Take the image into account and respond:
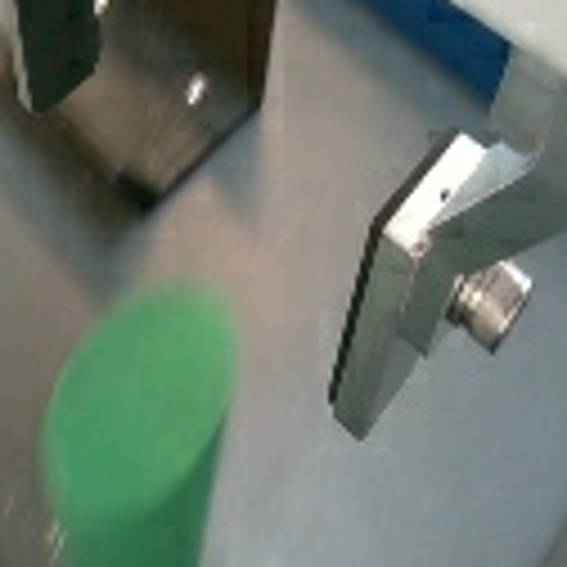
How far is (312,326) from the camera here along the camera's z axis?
329 mm

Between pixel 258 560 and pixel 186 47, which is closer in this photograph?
pixel 258 560

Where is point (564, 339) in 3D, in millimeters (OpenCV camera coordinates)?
(128, 20, 349)

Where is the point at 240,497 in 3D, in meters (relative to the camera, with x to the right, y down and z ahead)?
(-0.018, 0.065, 0.284)

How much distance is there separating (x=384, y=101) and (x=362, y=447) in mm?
164

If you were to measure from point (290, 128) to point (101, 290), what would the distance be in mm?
127

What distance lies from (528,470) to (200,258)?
0.16 meters

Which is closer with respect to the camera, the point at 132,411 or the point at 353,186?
the point at 132,411

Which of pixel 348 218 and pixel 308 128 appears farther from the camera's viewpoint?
pixel 308 128

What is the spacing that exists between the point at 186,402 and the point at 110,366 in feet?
0.05

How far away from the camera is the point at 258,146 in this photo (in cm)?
37.6

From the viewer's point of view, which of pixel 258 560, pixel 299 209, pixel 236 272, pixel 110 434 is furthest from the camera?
pixel 299 209

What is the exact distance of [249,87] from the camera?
0.38m

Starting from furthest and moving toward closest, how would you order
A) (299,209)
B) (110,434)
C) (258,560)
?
(299,209), (258,560), (110,434)

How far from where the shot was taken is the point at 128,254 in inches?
13.00

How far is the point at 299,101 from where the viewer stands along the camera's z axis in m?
0.40

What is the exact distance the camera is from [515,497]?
1.006 ft

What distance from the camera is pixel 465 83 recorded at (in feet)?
1.37

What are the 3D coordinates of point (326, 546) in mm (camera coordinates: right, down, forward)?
(17, 79, 281)

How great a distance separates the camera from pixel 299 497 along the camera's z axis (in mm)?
289

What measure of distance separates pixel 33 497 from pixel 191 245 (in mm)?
119

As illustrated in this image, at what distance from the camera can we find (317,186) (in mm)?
369

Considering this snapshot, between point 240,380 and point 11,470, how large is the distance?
0.10 m
